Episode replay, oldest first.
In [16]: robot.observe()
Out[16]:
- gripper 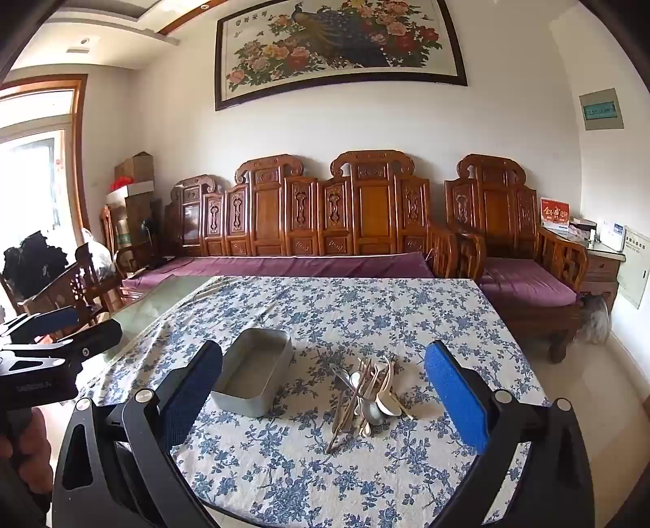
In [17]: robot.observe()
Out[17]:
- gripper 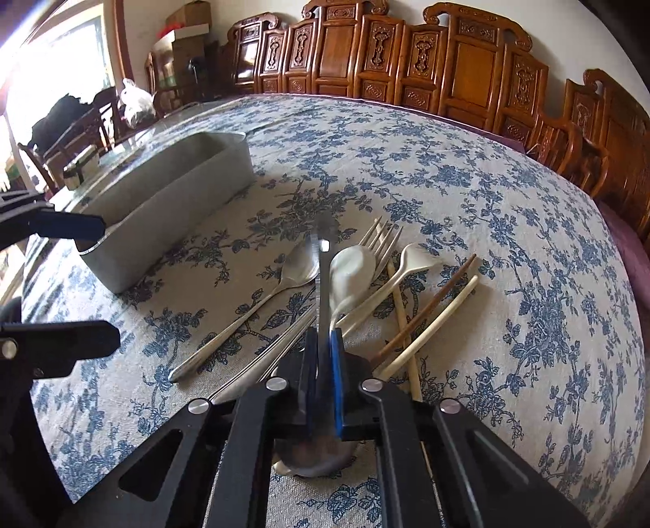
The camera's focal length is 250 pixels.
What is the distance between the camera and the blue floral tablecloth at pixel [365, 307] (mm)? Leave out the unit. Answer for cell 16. 714
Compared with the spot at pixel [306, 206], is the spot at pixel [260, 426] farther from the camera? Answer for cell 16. no
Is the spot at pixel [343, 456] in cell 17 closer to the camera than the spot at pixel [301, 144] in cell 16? yes
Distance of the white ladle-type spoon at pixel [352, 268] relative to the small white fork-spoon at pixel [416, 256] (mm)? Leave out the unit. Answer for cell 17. 45
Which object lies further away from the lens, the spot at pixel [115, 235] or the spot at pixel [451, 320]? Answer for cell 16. spot at pixel [115, 235]
